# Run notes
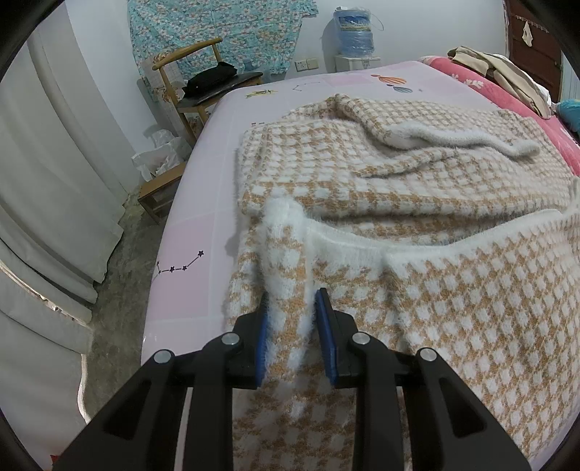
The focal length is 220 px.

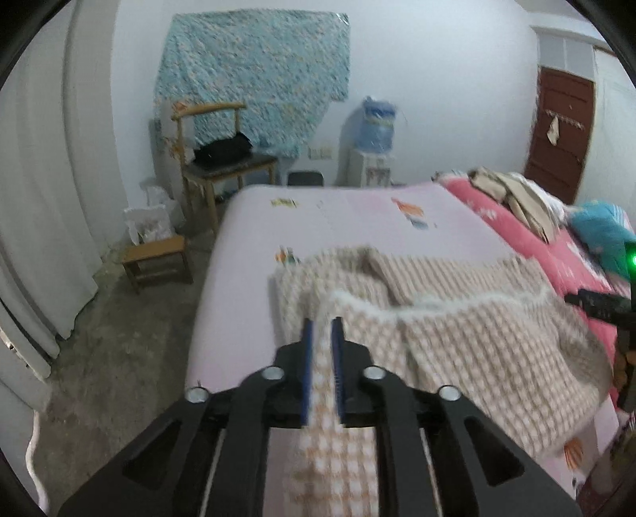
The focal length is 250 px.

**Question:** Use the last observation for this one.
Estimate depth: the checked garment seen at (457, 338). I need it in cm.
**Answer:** ~19.0 cm.

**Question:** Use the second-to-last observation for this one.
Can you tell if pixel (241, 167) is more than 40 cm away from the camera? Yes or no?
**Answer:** No.

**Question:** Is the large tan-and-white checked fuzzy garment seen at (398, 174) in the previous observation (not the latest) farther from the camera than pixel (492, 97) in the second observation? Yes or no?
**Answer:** No.

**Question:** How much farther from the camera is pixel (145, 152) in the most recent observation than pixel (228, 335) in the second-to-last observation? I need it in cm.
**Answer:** 100.7 cm.

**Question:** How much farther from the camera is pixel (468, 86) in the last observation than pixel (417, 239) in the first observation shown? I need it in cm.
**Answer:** 115.1 cm.

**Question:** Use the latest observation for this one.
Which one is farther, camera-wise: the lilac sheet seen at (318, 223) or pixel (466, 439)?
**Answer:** The lilac sheet seen at (318, 223).

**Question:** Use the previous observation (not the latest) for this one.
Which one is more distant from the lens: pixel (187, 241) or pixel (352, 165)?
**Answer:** Pixel (187, 241).

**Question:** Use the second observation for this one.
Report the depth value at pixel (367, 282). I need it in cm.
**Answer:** ~26.6 cm.

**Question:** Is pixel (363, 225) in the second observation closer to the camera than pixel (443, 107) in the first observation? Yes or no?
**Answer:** No.

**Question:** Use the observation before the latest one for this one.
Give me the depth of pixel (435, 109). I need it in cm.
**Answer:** ~16.7 cm.

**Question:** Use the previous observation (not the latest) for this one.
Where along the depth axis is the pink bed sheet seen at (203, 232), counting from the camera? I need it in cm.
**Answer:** ~17.8 cm.

